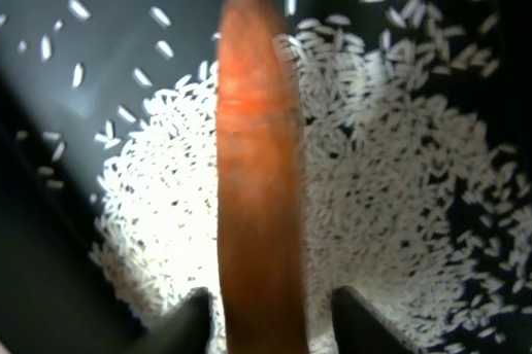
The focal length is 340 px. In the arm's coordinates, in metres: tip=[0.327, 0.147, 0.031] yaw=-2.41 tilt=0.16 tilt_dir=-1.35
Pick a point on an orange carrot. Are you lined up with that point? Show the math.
Orange carrot: pixel (257, 185)
Where the gripper would land: (265, 304)
Gap right in the picture ≈ -0.002 m
Gap up in the picture ≈ 0.032 m
Picture right, in the arm's axes = (cos(yaw), sin(yaw)) = (cos(-2.41), sin(-2.41)) = (-0.744, -0.668)
Picture up, in the arm's axes = (-sin(yaw), cos(yaw)) = (0.668, -0.744)
Move = gap right × picture right + gap up × picture up = -0.002 × (-0.744, -0.668) + 0.032 × (0.668, -0.744) = (0.023, -0.022) m
New position = tip + move = (0.327, 0.147) + (0.023, -0.022) = (0.350, 0.125) m
Distance to move = √(0.023² + (-0.022)²) = 0.032 m
Lined up (within 0.02 m)? 0.032 ≥ 0.02, so no
